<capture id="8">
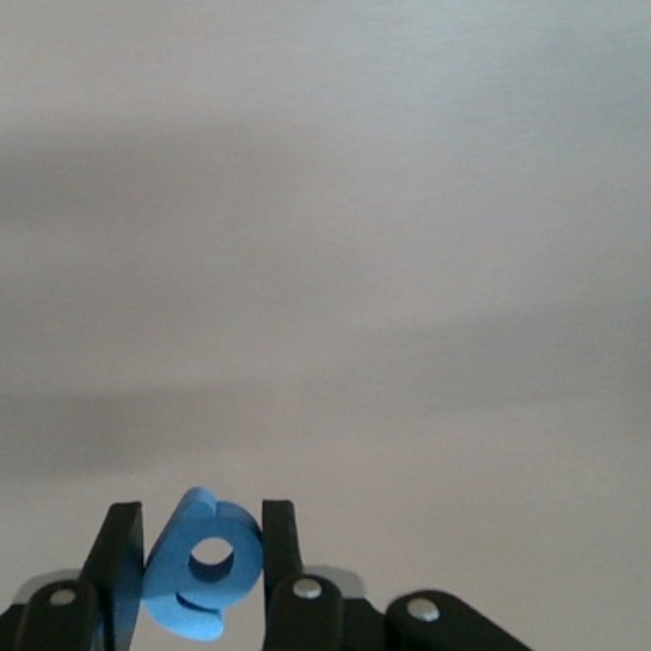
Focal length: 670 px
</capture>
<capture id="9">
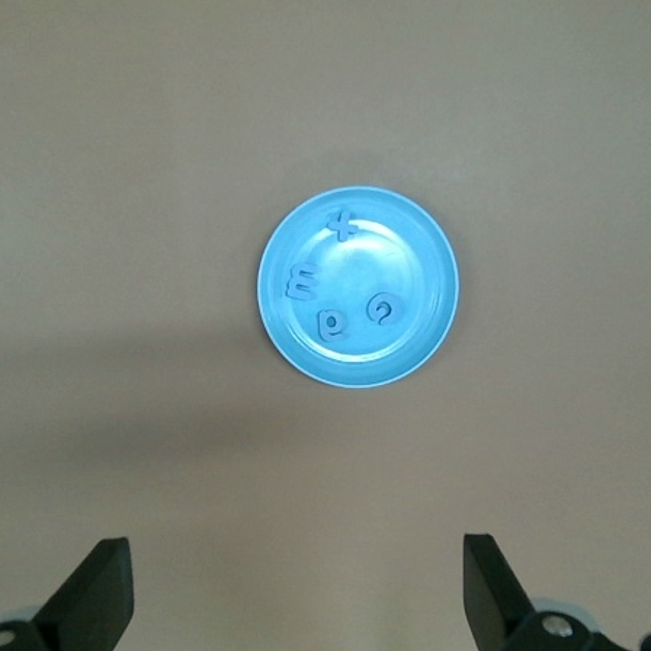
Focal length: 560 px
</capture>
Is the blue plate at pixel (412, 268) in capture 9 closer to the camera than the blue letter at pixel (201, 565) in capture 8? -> no
